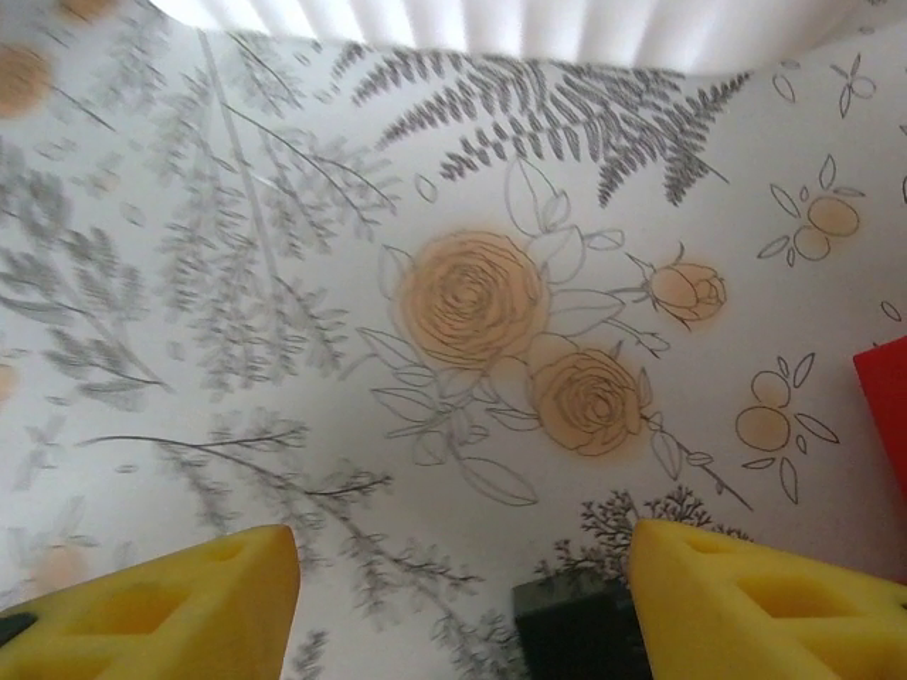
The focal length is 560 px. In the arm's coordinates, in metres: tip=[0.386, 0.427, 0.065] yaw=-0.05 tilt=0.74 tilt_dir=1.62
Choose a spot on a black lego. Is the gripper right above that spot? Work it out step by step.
Black lego: pixel (581, 629)
Going straight down, the gripper lands at: (479, 536)
Error right in the image ≈ 0.020 m
Error up in the image ≈ -0.015 m
Image right, in the arm's axes = (cos(yaw), sin(yaw)) = (cos(-0.05), sin(-0.05)) = (0.999, -0.050)
Image up, in the arm's axes = (-sin(yaw), cos(yaw)) = (0.050, 0.999)
Move = error right × image right + error up × image up = 0.020 × (0.999, -0.050) + (-0.015) × (0.050, 0.999) = (0.019, -0.016) m
Goal = tip + move = (0.386, 0.427) + (0.019, -0.016) = (0.405, 0.411) m
Length of the move = √(0.019² + (-0.016)²) = 0.025 m
Lined up (within 0.02 m)? 0.025 ≥ 0.02, so no
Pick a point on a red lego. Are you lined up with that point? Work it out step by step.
Red lego: pixel (886, 411)
Going straight down, the gripper lands at: (479, 536)
Error right in the image ≈ 0.095 m
Error up in the image ≈ 0.027 m
Image right, in the arm's axes = (cos(yaw), sin(yaw)) = (cos(-0.05), sin(-0.05)) = (0.999, -0.050)
Image up, in the arm's axes = (-sin(yaw), cos(yaw)) = (0.050, 0.999)
Move = error right × image right + error up × image up = 0.095 × (0.999, -0.050) + 0.027 × (0.050, 0.999) = (0.096, 0.022) m
Goal = tip + move = (0.386, 0.427) + (0.096, 0.022) = (0.482, 0.449) m
Length of the move = √(0.096² + 0.022²) = 0.098 m
Lined up (within 0.02 m)? 0.098 ≥ 0.02, so no
